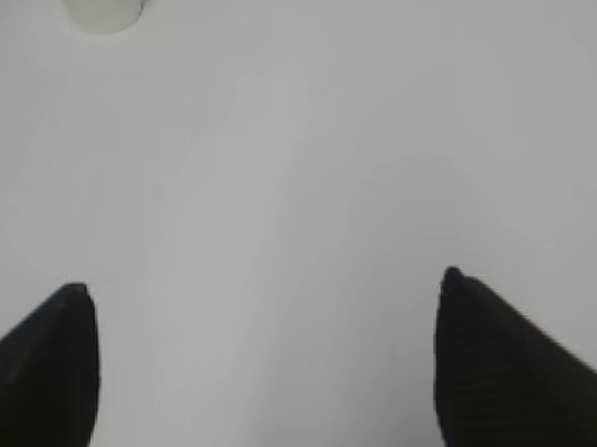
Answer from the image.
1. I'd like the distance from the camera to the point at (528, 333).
That's 10.2 centimeters.
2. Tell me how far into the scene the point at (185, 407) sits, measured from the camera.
Close to 36.3 centimeters.
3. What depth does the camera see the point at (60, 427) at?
I'd estimate 10.1 centimeters.
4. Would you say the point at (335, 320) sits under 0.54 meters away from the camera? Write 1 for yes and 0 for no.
1
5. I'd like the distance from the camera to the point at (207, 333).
38.6 centimeters from the camera.
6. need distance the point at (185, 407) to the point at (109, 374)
Looks like 4.4 centimeters.
